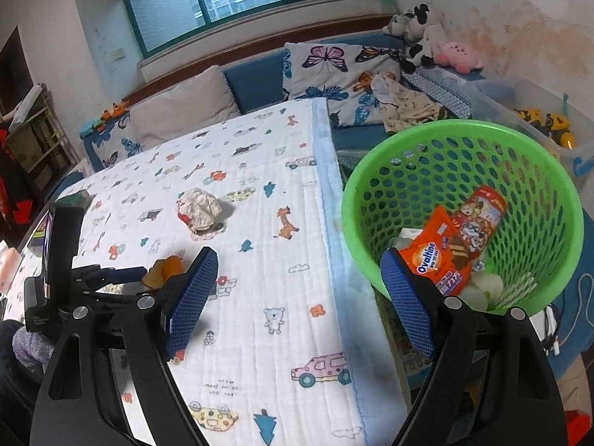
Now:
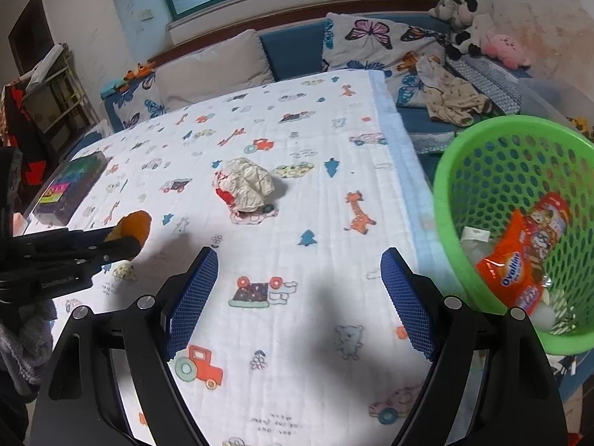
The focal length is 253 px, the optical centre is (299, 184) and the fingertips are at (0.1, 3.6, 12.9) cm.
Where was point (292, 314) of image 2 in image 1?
[233, 302]
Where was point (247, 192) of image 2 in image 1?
[200, 214]
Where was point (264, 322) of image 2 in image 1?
[213, 310]
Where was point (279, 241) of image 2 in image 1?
[225, 250]
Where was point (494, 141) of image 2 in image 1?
[412, 148]
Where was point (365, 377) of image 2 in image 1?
[287, 347]
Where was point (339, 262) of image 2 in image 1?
[268, 261]
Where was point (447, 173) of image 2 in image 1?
[355, 184]
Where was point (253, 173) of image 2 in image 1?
[204, 199]
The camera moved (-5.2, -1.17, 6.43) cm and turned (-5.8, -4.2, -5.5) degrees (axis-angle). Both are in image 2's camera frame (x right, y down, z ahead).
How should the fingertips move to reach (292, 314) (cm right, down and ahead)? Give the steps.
Same point in image 1: (233, 302)
Lens distortion: significant, but it mostly cancels in the depth
With the camera's turn undone = (233, 302) rotated by (5.8, 4.2, 5.5) degrees = (245, 265)
Disparity in y = 265 - 314 = -49 px
Pixels from centre = 265 - 184 = 81 px
Depth = (focal length * move down - pixels from centre * move ahead) / disparity = (253 * (-1.17) - 81 * 6.43) / (-49) = (-296.01 - 520.83) / (-49) = -816.84 / (-49) = 16.7 cm
Right of the camera ≈ -0.5 cm
Down from the camera ≈ 9.5 cm
From the fingertips = (right, down, depth) - fingertips = (-0.5, 9.5, 16.7) - (0.1, 3.6, 12.9) = (-0.6, 5.9, 3.8) cm
Is that point where the fingertips would close? no
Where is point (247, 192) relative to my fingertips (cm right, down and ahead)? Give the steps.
Same point in image 1: (200, 214)
Lens distortion: too large to triangulate
Depth ≈ 23.8 cm
Right of the camera = (x - centre x) * depth / focal length = (247 - 299) * 23.8 / 253 = -4.9 cm
Down from the camera = (y - centre y) * depth / focal length = (192 - 184) * 23.8 / 253 = 0.8 cm
From the fingertips = (right, down, depth) - fingertips = (-4.9, 0.8, 23.8) - (0.1, 3.6, 12.9) = (-5.0, -2.8, 10.9) cm
Is that point where the fingertips would close? no
